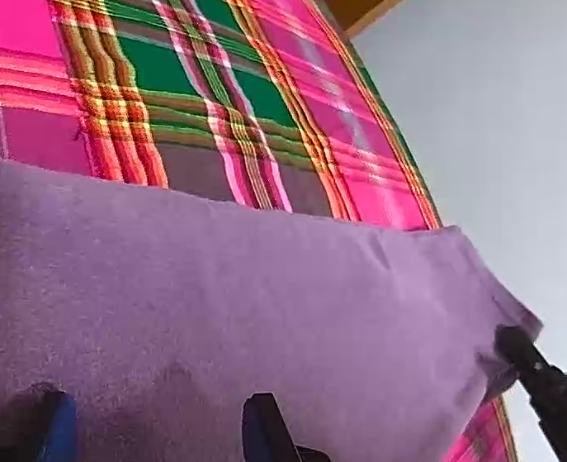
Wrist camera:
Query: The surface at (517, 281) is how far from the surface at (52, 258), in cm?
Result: 125.2 cm.
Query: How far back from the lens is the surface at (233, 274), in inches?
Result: 6.9 in.
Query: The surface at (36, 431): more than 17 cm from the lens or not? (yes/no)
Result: No.
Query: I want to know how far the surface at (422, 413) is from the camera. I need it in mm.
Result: 232 mm.
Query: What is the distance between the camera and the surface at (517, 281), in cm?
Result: 118.4 cm.
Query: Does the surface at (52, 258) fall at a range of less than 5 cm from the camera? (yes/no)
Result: No.
